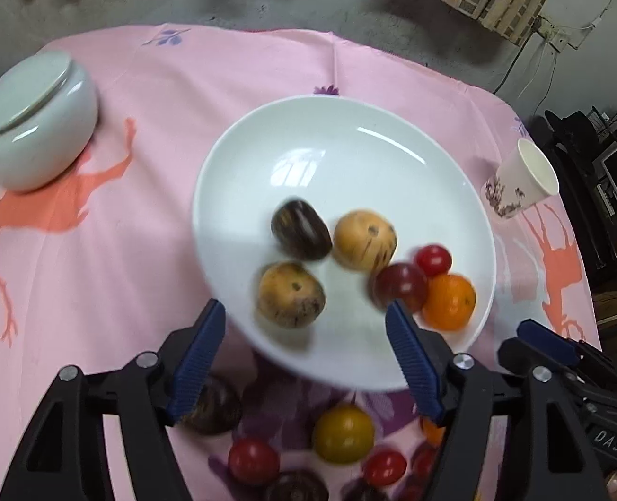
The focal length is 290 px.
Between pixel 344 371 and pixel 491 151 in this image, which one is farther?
pixel 491 151

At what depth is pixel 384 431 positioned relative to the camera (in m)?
0.179

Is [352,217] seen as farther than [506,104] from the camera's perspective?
No

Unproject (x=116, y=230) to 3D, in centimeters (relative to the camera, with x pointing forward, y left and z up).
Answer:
(18.3, 14.3, 1.2)

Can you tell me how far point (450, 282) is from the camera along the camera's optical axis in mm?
191

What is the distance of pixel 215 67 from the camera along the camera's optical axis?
26.1cm

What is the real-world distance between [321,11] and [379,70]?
1.675 ft

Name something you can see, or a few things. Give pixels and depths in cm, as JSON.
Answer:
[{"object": "tan speckled fruit", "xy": [365, 240], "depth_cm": 19.2}, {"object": "dark fruit", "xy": [301, 230], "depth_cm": 17.0}, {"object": "bench", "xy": [115, 259], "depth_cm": 17.5}, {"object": "white plate", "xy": [257, 155], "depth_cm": 22.6}]

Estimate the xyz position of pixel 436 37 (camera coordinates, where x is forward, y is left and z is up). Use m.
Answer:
(0.669, -0.412, 0.664)

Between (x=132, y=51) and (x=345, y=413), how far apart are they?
0.423 m

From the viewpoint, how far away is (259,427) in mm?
163

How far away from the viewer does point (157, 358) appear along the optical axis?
74mm

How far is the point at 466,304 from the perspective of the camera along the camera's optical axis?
188mm

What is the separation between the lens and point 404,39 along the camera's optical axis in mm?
696

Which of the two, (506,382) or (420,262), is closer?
(506,382)

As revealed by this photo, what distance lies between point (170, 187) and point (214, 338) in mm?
149

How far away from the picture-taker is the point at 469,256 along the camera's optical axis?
243mm

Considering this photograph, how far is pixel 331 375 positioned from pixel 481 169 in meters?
0.310
